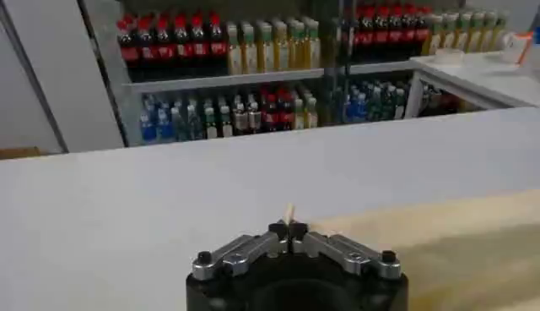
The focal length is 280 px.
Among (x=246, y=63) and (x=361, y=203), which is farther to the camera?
(x=246, y=63)

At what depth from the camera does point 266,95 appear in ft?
4.441

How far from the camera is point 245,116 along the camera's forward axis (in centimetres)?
133.0

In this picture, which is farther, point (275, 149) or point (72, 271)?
point (275, 149)

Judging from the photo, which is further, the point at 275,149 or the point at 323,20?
the point at 323,20

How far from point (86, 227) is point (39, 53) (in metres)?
1.745

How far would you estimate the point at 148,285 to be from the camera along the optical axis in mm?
286

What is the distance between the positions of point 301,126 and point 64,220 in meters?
1.155

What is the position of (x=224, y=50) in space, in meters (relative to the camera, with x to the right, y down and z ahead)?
(-0.201, -0.467, 1.193)

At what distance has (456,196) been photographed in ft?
1.290

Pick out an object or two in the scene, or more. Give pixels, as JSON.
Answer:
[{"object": "garment", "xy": [439, 244]}]

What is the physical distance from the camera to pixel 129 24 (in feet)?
3.637

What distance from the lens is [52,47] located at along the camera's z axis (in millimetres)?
1556

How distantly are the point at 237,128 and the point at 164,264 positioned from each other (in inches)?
42.81

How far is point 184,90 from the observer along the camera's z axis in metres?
1.436

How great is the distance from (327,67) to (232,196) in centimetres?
103.6

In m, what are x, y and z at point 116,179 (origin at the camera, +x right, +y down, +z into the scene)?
(-0.251, 0.033, 0.450)

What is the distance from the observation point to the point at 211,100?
1.407 meters
